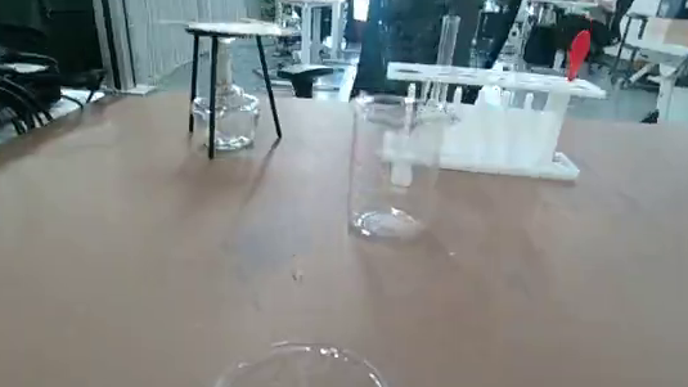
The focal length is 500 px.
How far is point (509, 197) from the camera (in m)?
0.492
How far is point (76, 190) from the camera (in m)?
0.451
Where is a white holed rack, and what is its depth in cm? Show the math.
Position in the image: (503, 135)
Opposite edges: (488, 173), (497, 70)
Span in pixels = √((497 − 488)² + (173 − 70)²) = 103 px
True span ≈ 10.8 cm
Distance from the camera = focal length × true span ÷ span in pixels = 500 × 10.8 ÷ 103 = 52.4 cm
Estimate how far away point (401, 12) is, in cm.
146.0
